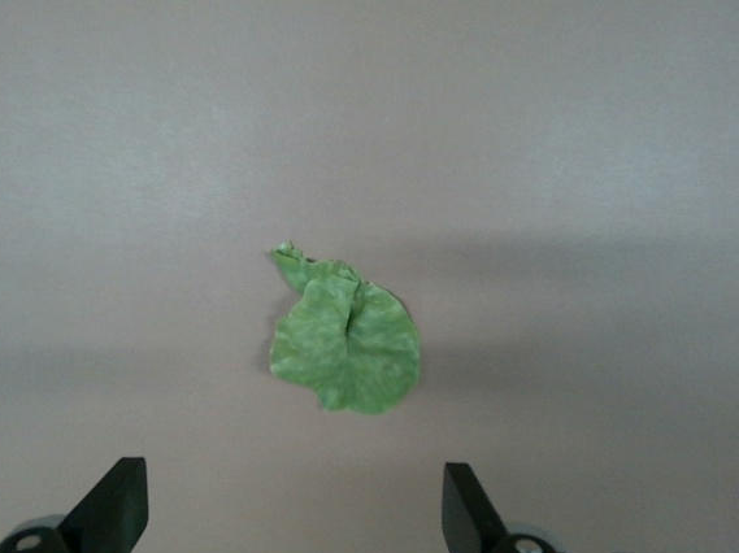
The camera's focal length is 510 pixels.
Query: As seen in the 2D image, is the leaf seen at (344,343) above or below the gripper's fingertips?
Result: above
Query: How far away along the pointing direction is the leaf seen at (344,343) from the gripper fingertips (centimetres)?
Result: 20.8
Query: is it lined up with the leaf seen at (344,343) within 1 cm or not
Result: no
